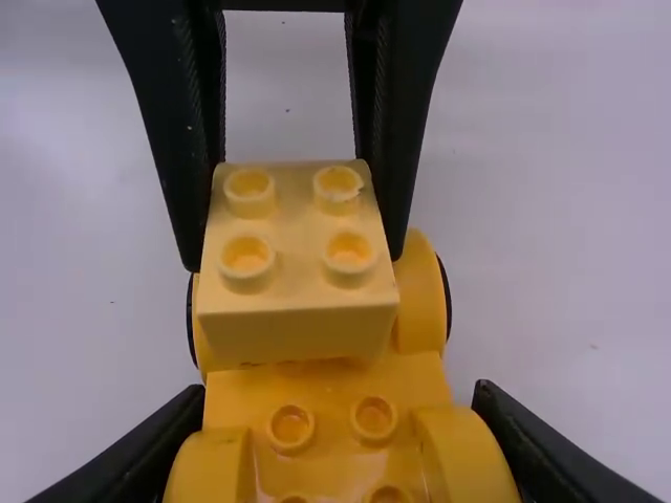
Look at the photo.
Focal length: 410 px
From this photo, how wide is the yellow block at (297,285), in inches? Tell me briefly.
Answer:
A gripper closing on the yellow block at (297,285) needs an opening of about 1.3 inches.
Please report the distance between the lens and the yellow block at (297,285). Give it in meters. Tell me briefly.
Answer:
The camera is separated from the yellow block at (297,285) by 0.069 meters.
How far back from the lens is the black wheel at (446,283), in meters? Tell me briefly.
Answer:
The distance between the lens and the black wheel at (446,283) is 0.099 meters.
